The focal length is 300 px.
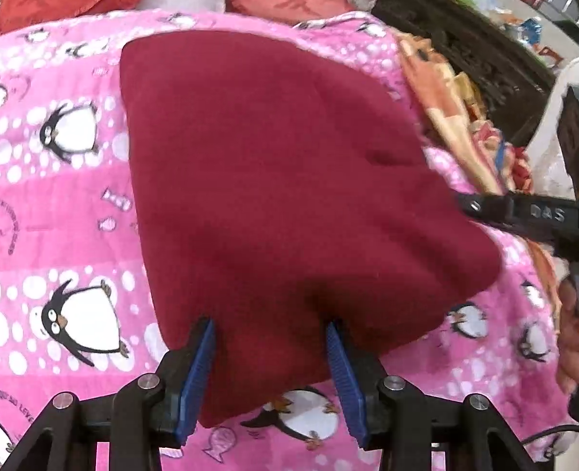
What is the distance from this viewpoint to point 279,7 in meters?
0.601

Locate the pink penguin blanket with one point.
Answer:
[7,230]

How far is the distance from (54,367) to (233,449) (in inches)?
4.19

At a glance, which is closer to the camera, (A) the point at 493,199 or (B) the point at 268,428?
(B) the point at 268,428

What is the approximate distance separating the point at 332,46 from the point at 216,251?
469 millimetres

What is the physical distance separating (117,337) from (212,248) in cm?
7.8

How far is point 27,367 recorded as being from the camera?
103 millimetres

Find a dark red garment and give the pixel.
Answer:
(283, 192)

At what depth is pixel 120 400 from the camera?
60mm

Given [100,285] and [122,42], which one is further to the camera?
[122,42]

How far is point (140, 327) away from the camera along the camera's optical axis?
142 millimetres

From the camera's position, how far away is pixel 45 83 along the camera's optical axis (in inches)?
6.56

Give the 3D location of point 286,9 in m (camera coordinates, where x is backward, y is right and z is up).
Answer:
(-0.604, 0.004, 0.584)

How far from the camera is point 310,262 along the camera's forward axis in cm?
12.5

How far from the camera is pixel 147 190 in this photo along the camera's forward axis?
0.422 feet

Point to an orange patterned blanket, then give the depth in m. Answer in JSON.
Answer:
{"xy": [441, 85], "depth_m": 0.395}

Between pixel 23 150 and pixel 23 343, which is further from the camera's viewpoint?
pixel 23 150

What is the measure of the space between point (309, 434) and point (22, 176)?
25.8cm

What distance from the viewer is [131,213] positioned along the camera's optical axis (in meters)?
0.173

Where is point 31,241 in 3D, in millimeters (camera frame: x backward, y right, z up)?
(-140, -167, 0)
